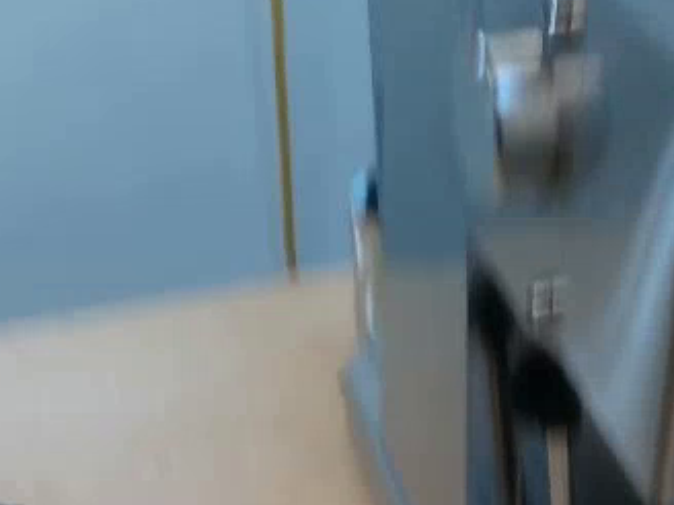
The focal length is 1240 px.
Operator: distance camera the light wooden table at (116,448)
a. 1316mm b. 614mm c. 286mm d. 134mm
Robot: b
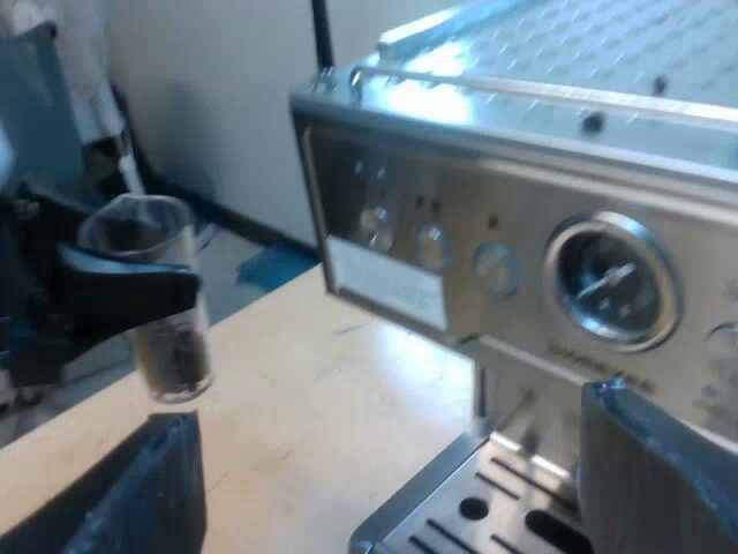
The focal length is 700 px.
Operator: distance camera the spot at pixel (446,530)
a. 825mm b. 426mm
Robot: b
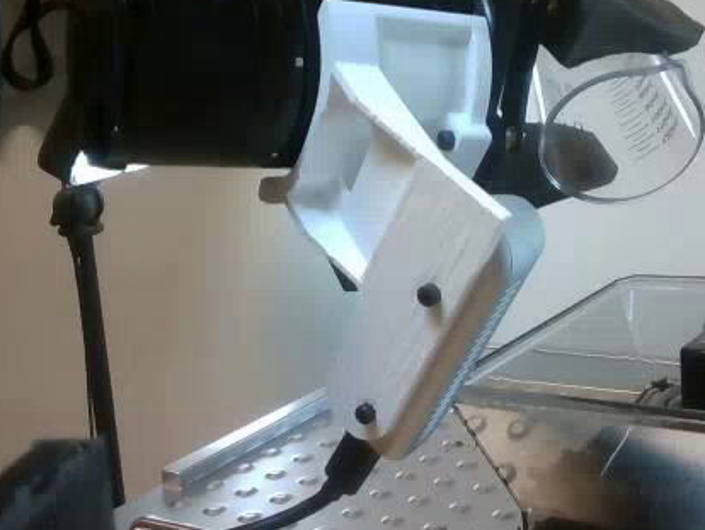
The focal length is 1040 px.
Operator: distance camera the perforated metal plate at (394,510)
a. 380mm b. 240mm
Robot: a
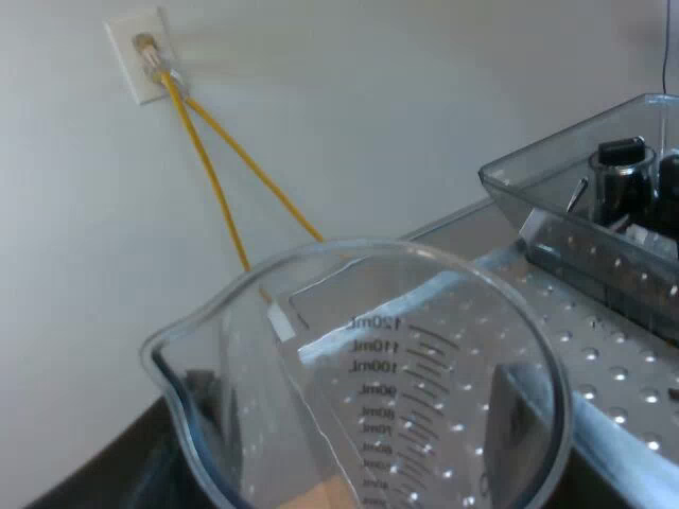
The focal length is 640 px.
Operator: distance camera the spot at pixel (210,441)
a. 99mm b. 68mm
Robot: a
